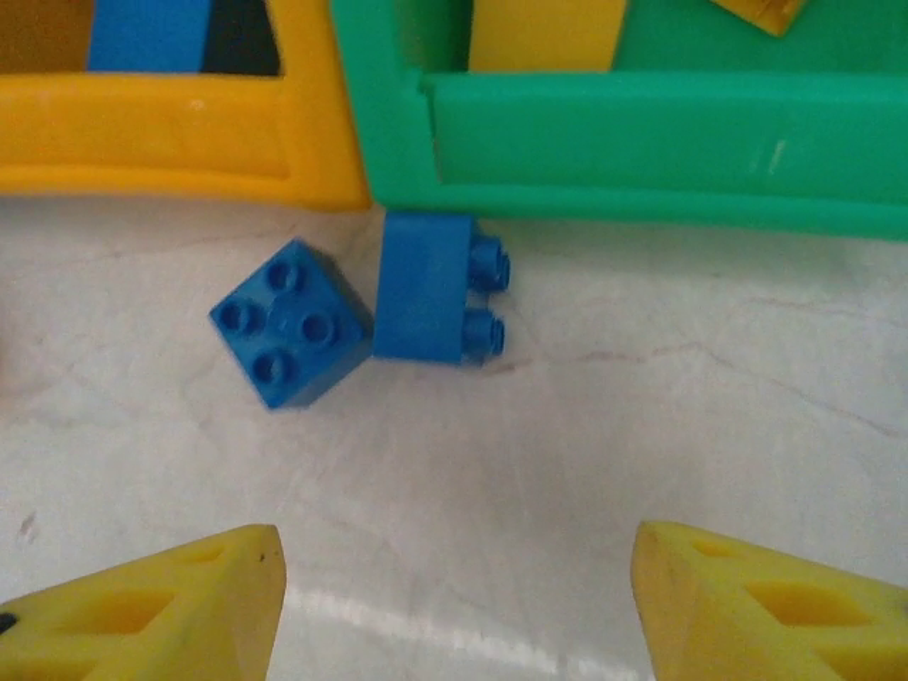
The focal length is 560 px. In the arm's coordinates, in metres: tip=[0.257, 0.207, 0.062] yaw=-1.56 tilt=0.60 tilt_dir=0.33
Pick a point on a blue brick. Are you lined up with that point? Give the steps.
Blue brick: pixel (139, 36)
Going straight down, the gripper lands at: (497, 502)
Offset right in the picture ≈ -0.077 m
Offset up in the picture ≈ 0.112 m
Picture right, in the arm's axes = (cos(yaw), sin(yaw)) = (cos(-1.56), sin(-1.56)) = (0.011, -1.000)
Picture up, in the arm's axes = (-sin(yaw), cos(yaw)) = (1.000, 0.011)
Move = offset right × picture right + offset up × picture up = -0.077 × (0.011, -1.000) + 0.112 × (1.000, 0.011) = (0.111, 0.078) m
Target = tip + move = (0.257, 0.207) + (0.111, 0.078) = (0.368, 0.285) m
Length of the move = √(0.111² + 0.078²) = 0.136 m
Lined up (within 0.02 m)? 0.136 ≥ 0.02, so no
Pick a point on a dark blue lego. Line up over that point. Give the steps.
Dark blue lego: pixel (294, 325)
Going straight down, the gripper lands at: (497, 502)
Offset right in the picture ≈ -0.046 m
Offset up in the picture ≈ 0.044 m
Picture right, in the arm's axes = (cos(yaw), sin(yaw)) = (cos(-1.56), sin(-1.56)) = (0.011, -1.000)
Picture up, in the arm's axes = (-sin(yaw), cos(yaw)) = (1.000, 0.011)
Move = offset right × picture right + offset up × picture up = -0.046 × (0.011, -1.000) + 0.044 × (1.000, 0.011) = (0.043, 0.046) m
Target = tip + move = (0.257, 0.207) + (0.043, 0.046) = (0.300, 0.253) m
Length of the move = √(0.043² + 0.046²) = 0.063 m
Lined up before moving (within 0.02 m)? 0.063 ≥ 0.02, so no
